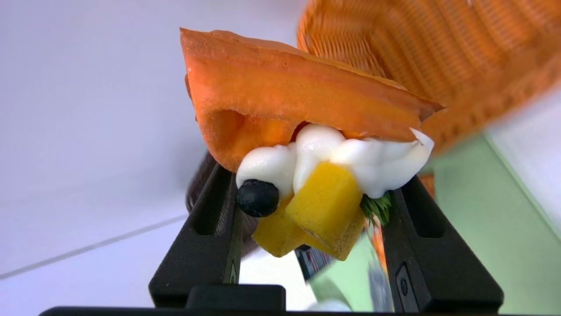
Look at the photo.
For this image, is point column 58, row 107 less than 56 centimetres away from the camera? Yes or no?
yes
What's the range from the camera to point column 121, row 300? Give it in centimeters.
about 68.7 centimetres
Compare the depth of point column 487, row 266 and point column 278, row 149. Which is farther?
point column 487, row 266
Depth check: which is nearer the camera, point column 384, row 15 or point column 76, row 160?
point column 384, row 15
